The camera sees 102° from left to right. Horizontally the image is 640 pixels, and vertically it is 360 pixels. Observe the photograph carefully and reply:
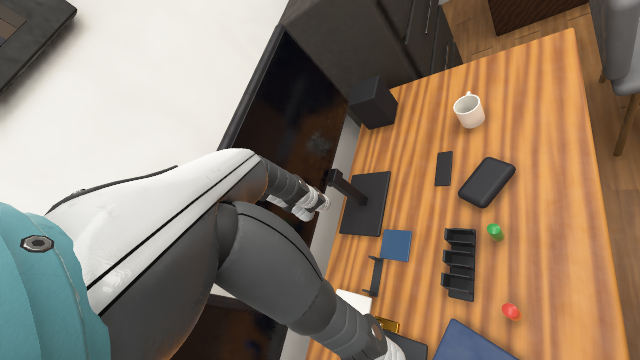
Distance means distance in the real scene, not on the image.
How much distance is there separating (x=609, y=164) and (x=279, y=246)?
171.2 cm

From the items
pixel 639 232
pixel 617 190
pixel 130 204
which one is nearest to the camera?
pixel 130 204

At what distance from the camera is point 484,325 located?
620 millimetres

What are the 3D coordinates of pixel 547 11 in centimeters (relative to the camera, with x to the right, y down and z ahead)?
(144.6, -107.1, 165.4)

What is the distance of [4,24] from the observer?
630 mm

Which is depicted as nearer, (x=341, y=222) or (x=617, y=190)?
(x=341, y=222)

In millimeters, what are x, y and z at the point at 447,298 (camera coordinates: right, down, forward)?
(340, 316, 693)

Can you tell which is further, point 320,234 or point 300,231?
point 320,234

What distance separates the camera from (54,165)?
71.0 cm

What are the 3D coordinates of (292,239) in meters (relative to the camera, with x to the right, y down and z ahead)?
(-0.010, 0.021, 0.091)

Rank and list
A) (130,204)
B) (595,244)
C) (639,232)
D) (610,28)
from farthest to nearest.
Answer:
(639,232) > (610,28) > (595,244) > (130,204)

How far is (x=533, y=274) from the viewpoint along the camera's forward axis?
1.987ft

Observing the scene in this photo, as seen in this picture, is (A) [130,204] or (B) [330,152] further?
(B) [330,152]

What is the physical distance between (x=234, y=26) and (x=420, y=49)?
0.848m

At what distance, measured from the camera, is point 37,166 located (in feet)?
2.253

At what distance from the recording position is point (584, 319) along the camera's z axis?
525 millimetres

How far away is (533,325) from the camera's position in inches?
22.35

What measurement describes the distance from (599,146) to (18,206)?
2.166 metres

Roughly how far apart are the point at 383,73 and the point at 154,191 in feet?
4.250

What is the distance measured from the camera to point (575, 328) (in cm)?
52.7

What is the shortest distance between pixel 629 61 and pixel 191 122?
1486 millimetres

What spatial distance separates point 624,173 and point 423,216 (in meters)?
1.039

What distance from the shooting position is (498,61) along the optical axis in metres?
0.922
